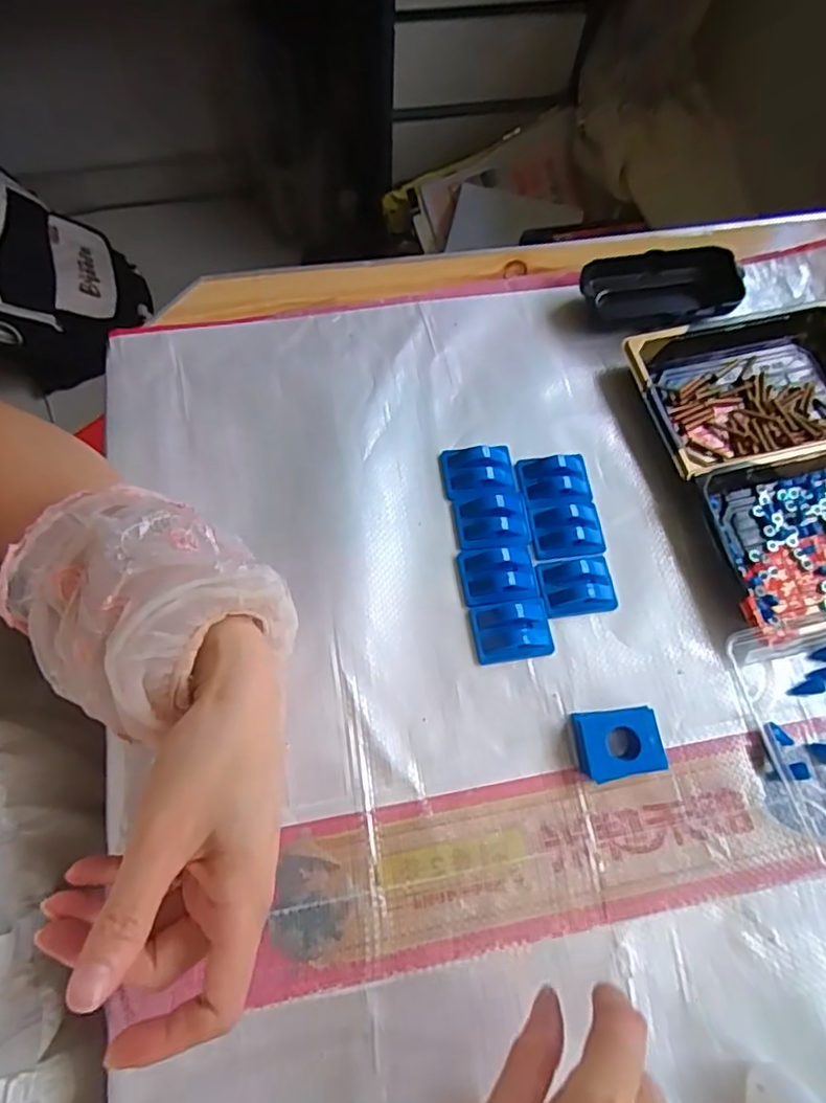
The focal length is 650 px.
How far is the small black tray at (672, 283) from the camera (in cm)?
46.2
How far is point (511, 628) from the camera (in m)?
0.365
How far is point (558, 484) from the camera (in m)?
0.402
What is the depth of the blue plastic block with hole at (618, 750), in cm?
35.1
